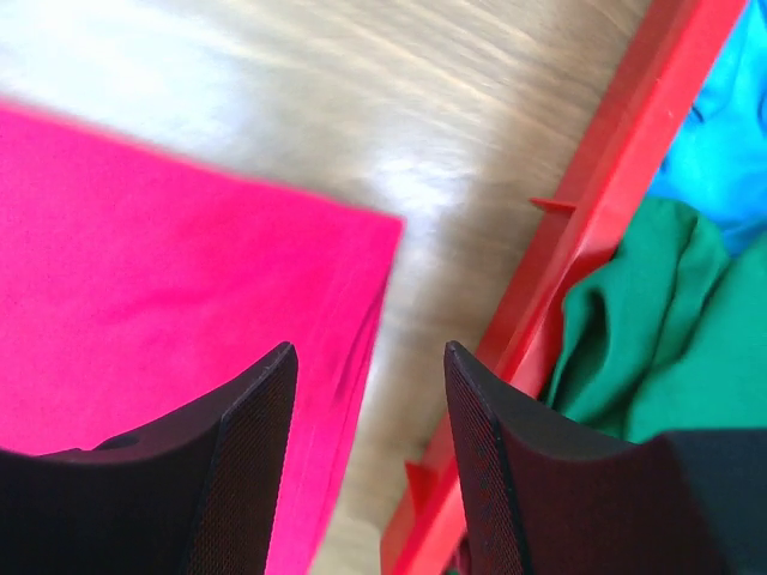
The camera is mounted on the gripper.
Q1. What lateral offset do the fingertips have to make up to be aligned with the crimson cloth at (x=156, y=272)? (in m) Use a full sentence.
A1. The sideways correction needed to align the end effector with the crimson cloth at (x=156, y=272) is 0.098 metres to the left.

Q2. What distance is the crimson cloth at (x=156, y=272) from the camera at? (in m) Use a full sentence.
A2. The image puts the crimson cloth at (x=156, y=272) at a depth of 0.212 metres.

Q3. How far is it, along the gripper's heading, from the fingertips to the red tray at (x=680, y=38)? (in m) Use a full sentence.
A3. In the gripper's forward direction, the gap from the tips to the red tray at (x=680, y=38) measures 0.067 metres.

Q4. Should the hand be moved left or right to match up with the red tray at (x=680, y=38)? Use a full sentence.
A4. In the photo, the red tray at (x=680, y=38) is found to the right of the gripper.

